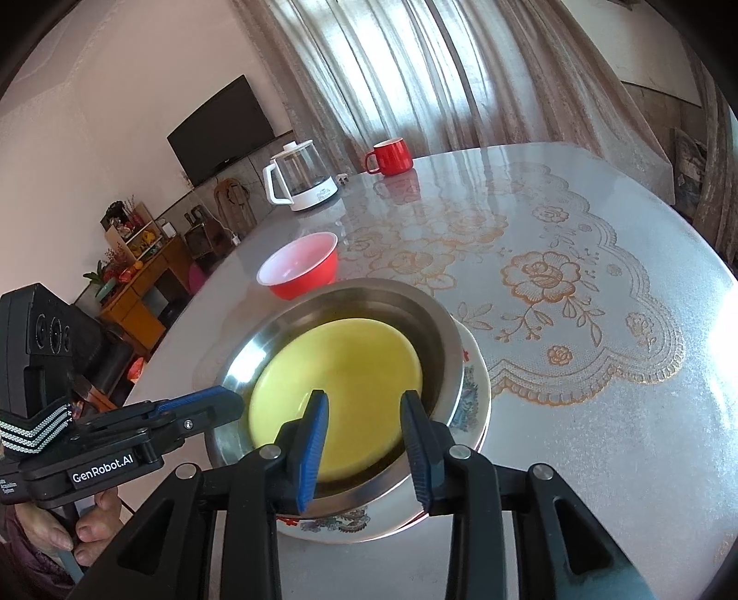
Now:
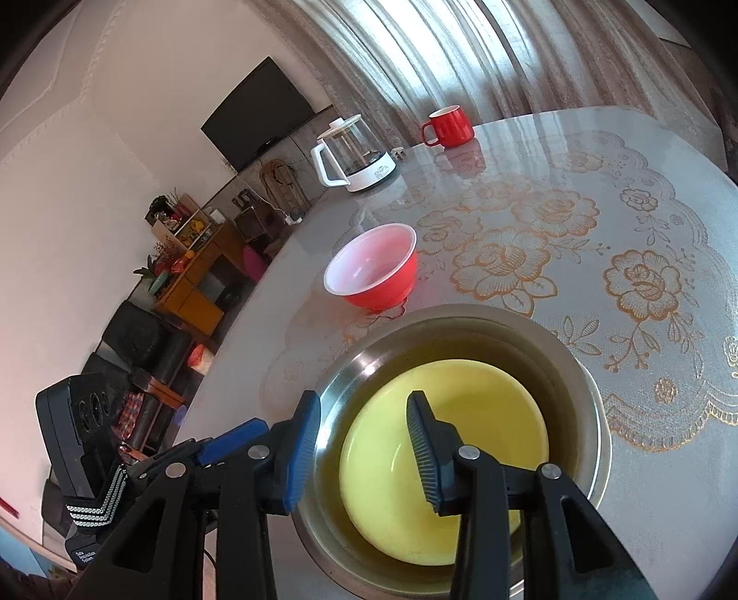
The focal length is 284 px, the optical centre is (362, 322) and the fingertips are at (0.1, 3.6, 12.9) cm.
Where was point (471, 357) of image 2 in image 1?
[366, 317]
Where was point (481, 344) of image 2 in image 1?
[377, 310]
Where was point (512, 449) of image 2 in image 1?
[391, 388]
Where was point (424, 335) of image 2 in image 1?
[329, 304]
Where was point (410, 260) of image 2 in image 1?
[330, 258]
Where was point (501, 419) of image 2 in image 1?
[385, 366]
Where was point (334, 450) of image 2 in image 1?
[245, 396]
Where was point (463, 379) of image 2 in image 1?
[357, 333]
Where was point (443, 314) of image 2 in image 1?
[348, 286]
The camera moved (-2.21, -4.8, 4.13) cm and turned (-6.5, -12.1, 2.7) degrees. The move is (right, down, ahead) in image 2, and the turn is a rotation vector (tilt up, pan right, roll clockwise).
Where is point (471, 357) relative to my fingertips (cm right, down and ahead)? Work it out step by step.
In image 1: (366, 317)
Lens distortion: small
With the camera's turn undone = (366, 317) rotated by (6.5, 12.1, -2.7) degrees = (426, 282)
Disparity in y = 282 - 357 = -75 px
Pixels from centre = 282 - 322 = -40 px
Depth = (focal length * move down - pixels from centre * move ahead) / disparity = (284 * (-4.8) - (-40) * 4.13) / (-75) = (-1363.2 - (-165.2)) / (-75) = -1198 / (-75) = 16.0 cm
Right of the camera ~ 6.5 cm
Down from the camera ~ 2.1 cm
Offset = (right, down, depth) - fingertips = (6.5, 2.1, 16.0) - (0.1, 3.6, 12.9) = (6.4, -1.5, 3.1) cm
Would closing now pinch that exact spot? no
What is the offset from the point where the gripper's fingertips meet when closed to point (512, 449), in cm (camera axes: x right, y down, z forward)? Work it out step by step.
In image 1: (391, 388)
Lens distortion: too large to triangulate
Depth by eye ~ 12.5 cm
Right of the camera ~ 8.0 cm
Down from the camera ~ 6.7 cm
Offset = (right, down, depth) - fingertips = (8.0, 6.7, 12.5) - (0.1, 3.6, 12.9) = (7.9, 3.1, -0.4) cm
Would closing now pinch that exact spot? no
